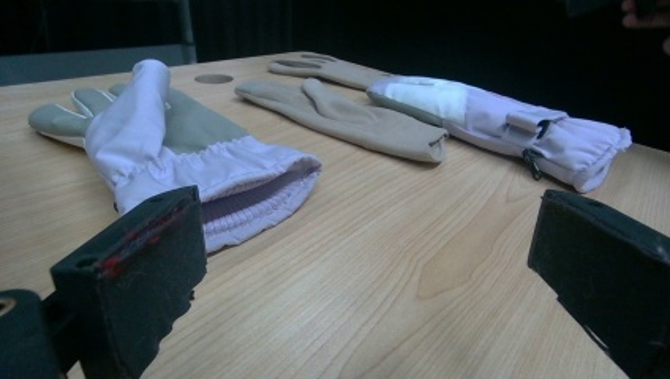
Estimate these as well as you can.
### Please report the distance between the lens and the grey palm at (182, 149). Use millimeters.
approximately 226 mm

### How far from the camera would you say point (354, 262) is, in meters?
approximately 0.186 m

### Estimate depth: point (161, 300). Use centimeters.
approximately 7.1 cm

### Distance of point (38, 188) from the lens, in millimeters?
approximately 220 mm

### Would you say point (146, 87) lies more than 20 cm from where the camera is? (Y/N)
Y

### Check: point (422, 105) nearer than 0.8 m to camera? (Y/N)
Y

